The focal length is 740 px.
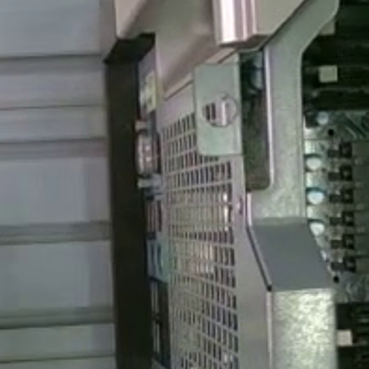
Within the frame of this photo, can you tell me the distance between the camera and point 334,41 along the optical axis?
0.348 metres

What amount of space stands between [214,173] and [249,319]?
0.167 feet

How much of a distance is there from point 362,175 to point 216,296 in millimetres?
143

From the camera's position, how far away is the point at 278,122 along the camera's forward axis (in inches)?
8.12

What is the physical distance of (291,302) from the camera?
18.8 centimetres

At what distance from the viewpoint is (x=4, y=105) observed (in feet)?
1.114

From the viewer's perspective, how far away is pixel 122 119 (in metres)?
0.334

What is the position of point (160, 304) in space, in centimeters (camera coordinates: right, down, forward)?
(-1.1, 5.1, 31.4)

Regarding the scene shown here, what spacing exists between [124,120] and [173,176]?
6.0 cm

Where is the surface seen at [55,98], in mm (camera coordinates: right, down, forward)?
(-60, -40, 345)

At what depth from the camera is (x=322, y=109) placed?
1.151 feet

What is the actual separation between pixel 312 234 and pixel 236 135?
32 millimetres

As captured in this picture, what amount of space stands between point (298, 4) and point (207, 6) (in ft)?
0.325

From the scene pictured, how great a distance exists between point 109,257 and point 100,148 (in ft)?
0.168

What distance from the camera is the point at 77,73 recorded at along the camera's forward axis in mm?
347

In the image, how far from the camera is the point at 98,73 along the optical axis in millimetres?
350

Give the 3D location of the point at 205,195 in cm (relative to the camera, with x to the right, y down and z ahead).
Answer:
(0.6, 0.4, 24.3)

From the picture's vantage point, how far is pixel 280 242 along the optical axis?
199 millimetres
